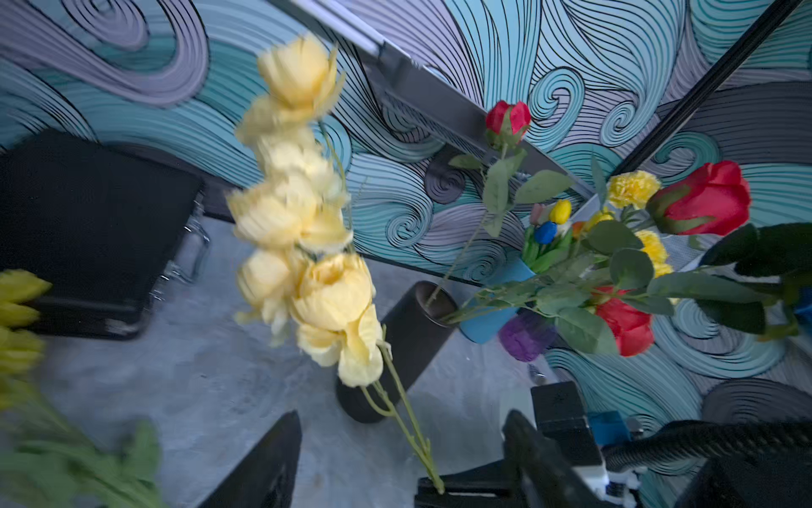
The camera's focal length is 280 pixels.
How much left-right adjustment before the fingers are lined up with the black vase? 2.1 cm right
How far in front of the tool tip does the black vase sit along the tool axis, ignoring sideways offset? 20.0 cm
